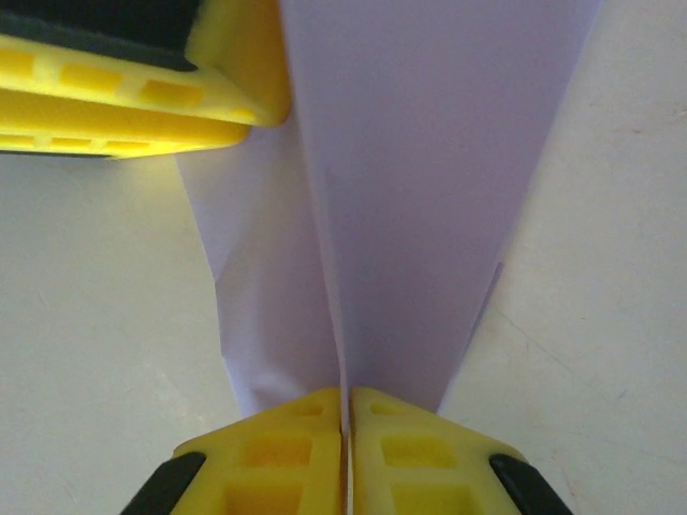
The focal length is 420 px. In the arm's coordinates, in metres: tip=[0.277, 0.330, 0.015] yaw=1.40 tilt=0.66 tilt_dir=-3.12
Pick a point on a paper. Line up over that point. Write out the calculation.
Paper: at (427, 102)
Where the gripper would land: (349, 405)
Gap right in the picture ≈ 0.020 m
Gap up in the picture ≈ 0.071 m
Picture right, in the arm's axes = (cos(yaw), sin(yaw)) = (cos(1.40), sin(1.40)) = (0.170, 0.985)
Picture up, in the arm's axes = (-sin(yaw), cos(yaw)) = (-0.985, 0.170)
Move = gap right × picture right + gap up × picture up = 0.020 × (0.170, 0.985) + 0.071 × (-0.985, 0.170) = (-0.067, 0.032) m
Target = tip + move = (0.277, 0.330) + (-0.067, 0.032) = (0.210, 0.362) m
Length of the move = √((-0.067)² + 0.032²) = 0.074 m
Lined up already (within 0.02 m)? 0.074 ≥ 0.02, so no
